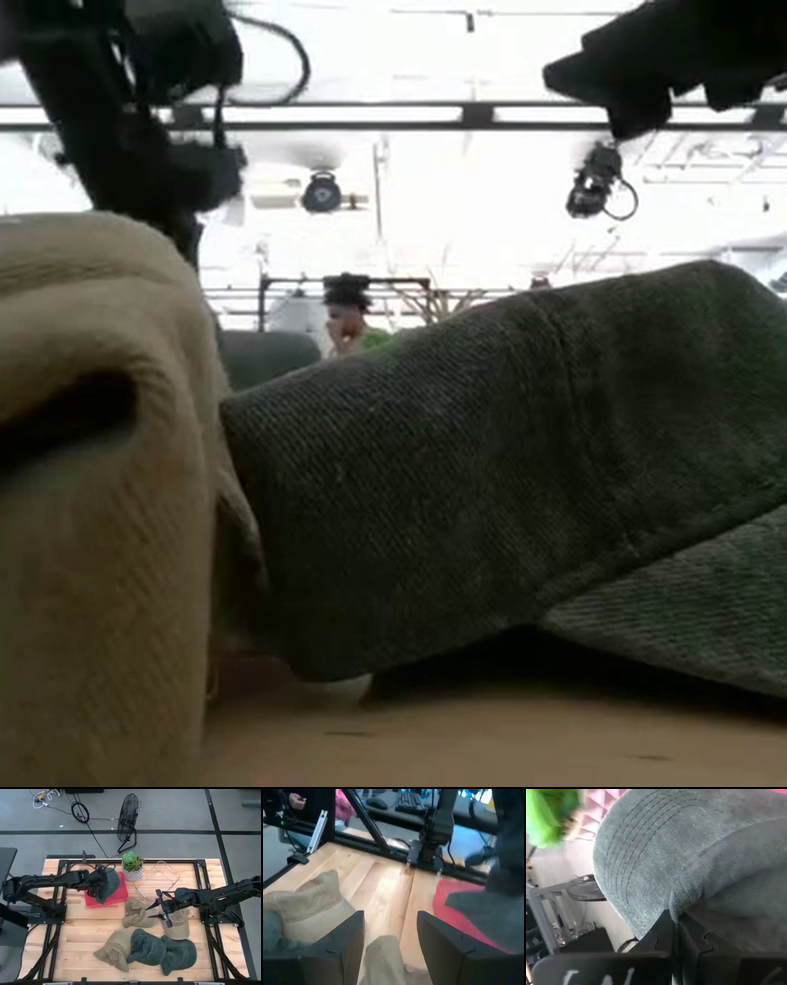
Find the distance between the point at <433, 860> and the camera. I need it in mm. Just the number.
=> 619
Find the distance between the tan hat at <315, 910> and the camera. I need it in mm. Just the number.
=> 303
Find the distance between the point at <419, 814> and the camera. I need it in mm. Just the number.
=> 908
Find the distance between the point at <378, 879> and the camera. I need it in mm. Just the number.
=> 517
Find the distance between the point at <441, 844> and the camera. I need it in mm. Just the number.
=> 587
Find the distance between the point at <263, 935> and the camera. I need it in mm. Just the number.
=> 242
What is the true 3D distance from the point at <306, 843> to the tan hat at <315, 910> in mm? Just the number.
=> 454
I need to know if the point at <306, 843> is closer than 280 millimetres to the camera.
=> no
